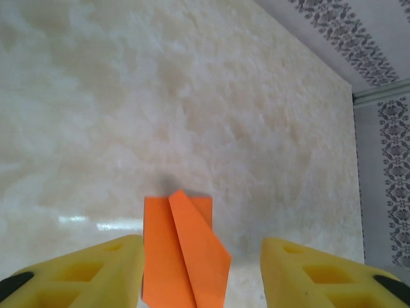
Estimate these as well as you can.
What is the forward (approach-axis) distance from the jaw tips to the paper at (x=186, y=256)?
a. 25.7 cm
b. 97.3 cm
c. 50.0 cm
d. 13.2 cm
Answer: d
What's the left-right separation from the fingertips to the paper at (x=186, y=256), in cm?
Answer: 1.8 cm left
